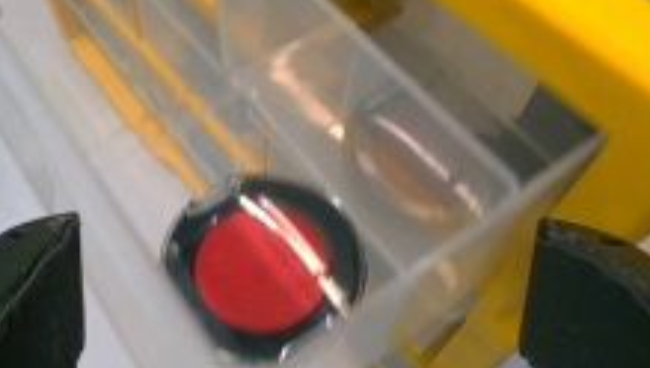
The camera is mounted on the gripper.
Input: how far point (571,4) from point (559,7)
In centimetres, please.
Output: Looks like 0.2 centimetres.
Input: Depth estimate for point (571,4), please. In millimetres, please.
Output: I'd estimate 129 millimetres.
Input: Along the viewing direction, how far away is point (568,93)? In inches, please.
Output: Estimated at 5.4 inches.
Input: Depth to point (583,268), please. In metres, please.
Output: Approximately 0.086 metres.
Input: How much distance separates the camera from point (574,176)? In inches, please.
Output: It's about 5.7 inches away.
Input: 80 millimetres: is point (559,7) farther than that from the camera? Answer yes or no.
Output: Yes
